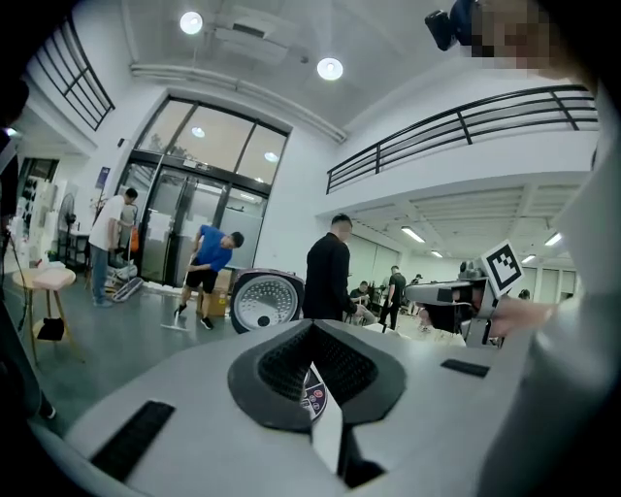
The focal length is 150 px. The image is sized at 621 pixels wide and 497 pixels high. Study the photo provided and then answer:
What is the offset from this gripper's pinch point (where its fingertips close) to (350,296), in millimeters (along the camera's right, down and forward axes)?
(982, 1184, 3454)

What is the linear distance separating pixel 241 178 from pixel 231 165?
0.397 m

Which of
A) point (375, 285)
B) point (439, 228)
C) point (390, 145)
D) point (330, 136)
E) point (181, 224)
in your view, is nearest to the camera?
point (390, 145)

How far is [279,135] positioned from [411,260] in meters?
6.304

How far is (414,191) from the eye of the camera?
1584 mm

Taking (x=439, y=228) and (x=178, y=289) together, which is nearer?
(x=178, y=289)

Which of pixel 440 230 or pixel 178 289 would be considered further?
pixel 440 230

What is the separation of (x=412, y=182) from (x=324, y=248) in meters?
1.505

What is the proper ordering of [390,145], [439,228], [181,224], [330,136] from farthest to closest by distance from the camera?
1. [330,136]
2. [439,228]
3. [181,224]
4. [390,145]

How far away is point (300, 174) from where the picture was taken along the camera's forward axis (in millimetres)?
3358

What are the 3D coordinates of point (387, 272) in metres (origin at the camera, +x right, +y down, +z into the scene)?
(2.924, 0.932, 5.246)

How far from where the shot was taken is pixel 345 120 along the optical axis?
312.3 centimetres

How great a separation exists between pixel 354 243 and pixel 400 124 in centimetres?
322.8

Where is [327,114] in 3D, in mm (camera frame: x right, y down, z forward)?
(408, -3548, 3043)

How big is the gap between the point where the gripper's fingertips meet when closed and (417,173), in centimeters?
216.3

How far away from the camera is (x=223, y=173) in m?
2.685

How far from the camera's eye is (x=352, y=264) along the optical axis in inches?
171.17

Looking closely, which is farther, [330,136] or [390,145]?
[330,136]

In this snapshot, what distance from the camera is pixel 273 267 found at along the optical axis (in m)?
3.152

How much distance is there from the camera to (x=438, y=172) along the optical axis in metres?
1.263

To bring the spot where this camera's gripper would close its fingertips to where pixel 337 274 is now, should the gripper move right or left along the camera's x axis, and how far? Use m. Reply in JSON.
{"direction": "right", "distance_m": 0.183}

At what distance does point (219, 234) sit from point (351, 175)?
2.823 meters

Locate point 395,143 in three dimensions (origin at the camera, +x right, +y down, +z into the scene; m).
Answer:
(1.442, -1.822, 2.005)

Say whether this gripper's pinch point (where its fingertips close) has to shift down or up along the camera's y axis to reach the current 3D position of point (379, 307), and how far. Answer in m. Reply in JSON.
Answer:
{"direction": "down", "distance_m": 1.561}

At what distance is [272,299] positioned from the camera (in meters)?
0.508

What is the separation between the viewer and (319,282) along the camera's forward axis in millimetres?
1139

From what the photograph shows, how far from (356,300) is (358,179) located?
9.087 feet
